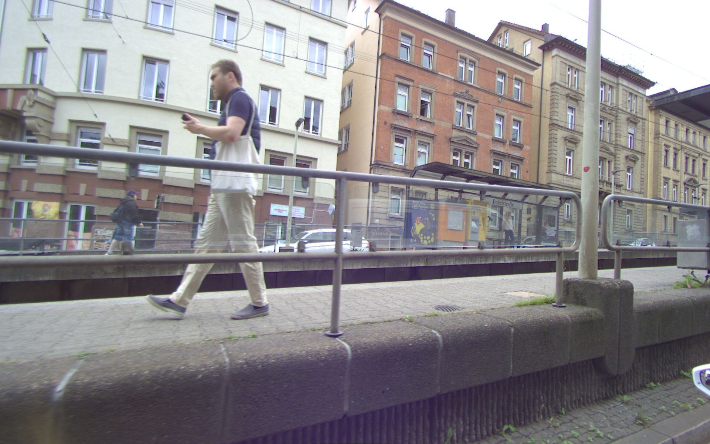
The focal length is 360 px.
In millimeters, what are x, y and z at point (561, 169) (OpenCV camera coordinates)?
(18018, -4669, 32191)

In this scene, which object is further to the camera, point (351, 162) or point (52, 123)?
point (351, 162)

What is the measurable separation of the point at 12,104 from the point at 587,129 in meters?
23.2

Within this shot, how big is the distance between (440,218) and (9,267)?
40.5 ft

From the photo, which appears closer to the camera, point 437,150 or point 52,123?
point 52,123

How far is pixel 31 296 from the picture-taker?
8016mm

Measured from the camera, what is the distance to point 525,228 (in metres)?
32.8

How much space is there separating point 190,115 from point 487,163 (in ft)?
92.9

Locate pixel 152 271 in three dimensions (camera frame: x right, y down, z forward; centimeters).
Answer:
(-474, 103, 841)

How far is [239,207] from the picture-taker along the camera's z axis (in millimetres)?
2427

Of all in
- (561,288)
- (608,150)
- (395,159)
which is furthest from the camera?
(608,150)

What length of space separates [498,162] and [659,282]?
26.3 metres

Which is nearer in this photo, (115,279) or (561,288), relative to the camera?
(561,288)

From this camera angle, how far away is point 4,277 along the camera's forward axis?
7274 mm

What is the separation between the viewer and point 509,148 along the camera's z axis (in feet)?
95.7

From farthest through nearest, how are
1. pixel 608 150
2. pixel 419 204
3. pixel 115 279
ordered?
pixel 608 150 → pixel 419 204 → pixel 115 279

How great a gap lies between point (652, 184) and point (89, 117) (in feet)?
163

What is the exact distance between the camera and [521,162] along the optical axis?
1177 inches

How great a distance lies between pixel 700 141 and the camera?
4462 centimetres

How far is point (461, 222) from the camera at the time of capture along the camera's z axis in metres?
14.6

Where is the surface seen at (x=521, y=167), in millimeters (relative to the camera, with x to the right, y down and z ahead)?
(13488, -4481, 29917)

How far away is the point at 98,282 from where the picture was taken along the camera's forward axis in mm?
8551

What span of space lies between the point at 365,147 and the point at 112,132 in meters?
14.4
